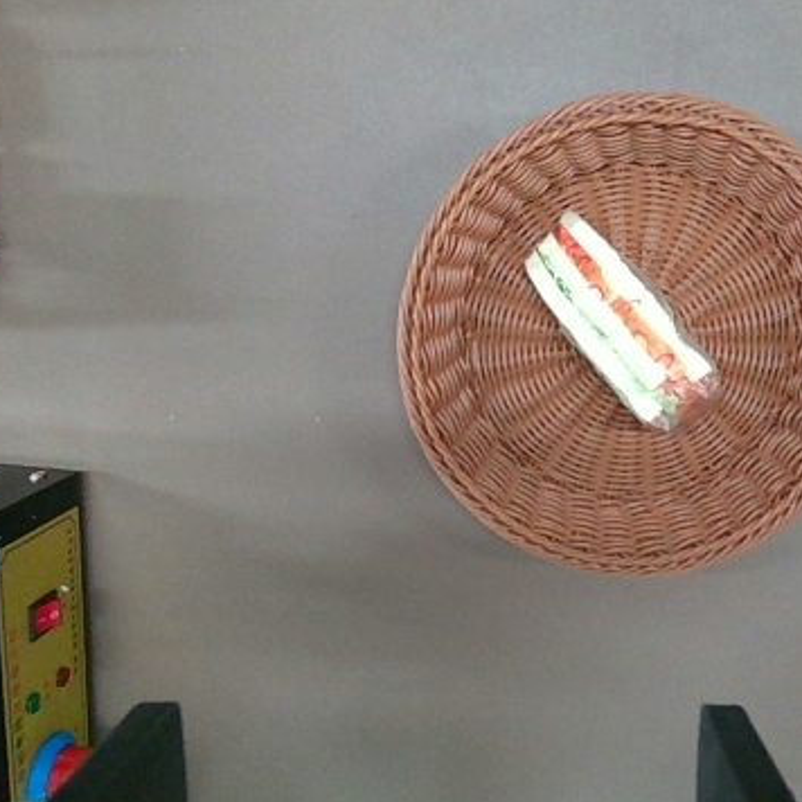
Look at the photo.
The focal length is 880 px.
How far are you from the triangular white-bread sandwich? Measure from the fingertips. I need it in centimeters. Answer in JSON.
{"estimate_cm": 35.3}
